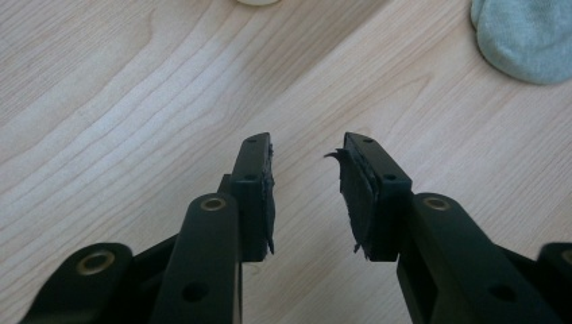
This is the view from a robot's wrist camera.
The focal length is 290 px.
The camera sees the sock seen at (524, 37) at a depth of 165 mm.
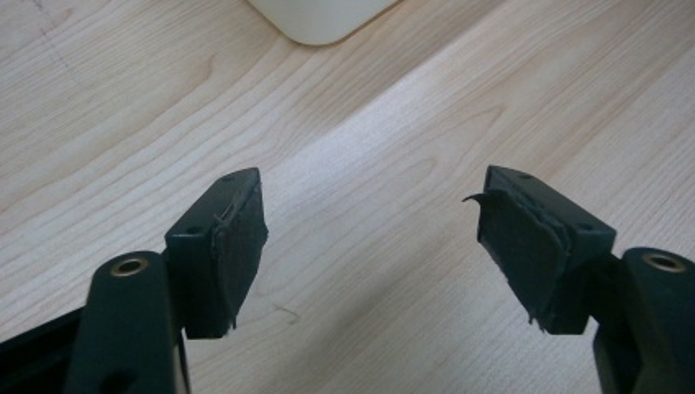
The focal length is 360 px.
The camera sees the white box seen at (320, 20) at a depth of 185 mm.
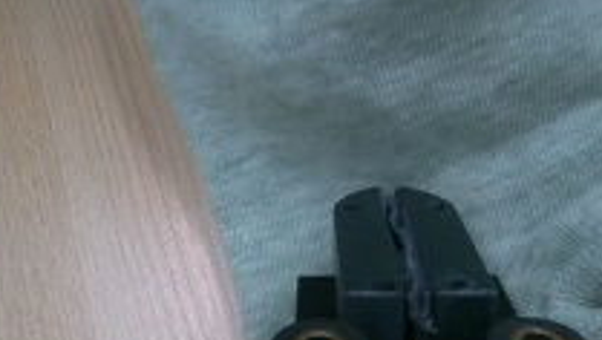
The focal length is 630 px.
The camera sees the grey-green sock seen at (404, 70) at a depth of 101 mm.
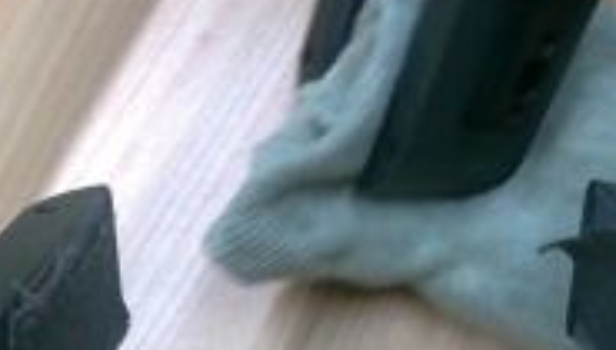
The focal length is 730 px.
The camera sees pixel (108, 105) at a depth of 158 mm.
